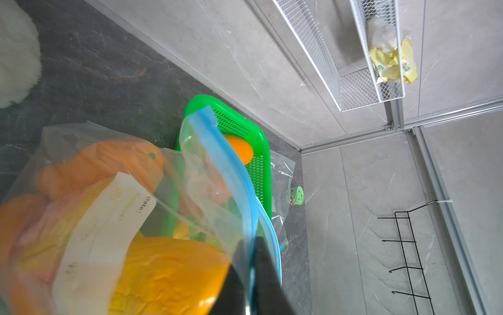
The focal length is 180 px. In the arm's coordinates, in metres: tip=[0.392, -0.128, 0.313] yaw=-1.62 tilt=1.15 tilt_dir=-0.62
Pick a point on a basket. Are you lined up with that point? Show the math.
Basket: pixel (234, 125)
Going straight down, the gripper lands at: (100, 238)
Gap right in the image ≈ 0.187 m
Gap up in the image ≈ 0.240 m
Image right, in the arm's axes = (cos(yaw), sin(yaw)) = (cos(-1.62), sin(-1.62)) = (-0.049, -0.999)
Image up, in the arm's axes = (-sin(yaw), cos(yaw)) = (0.999, -0.049)
Move = gap right · image right + gap up · image up = 0.187 · (-0.049, -0.999) + 0.240 · (0.999, -0.049) = (0.231, -0.199) m
Goal = tip + move = (0.392, -0.128) + (0.231, -0.199) = (0.623, -0.327) m
Distance to move = √(0.231² + (-0.199)²) = 0.305 m
Lined up (within 0.02 m)? 0.305 ≥ 0.02, so no
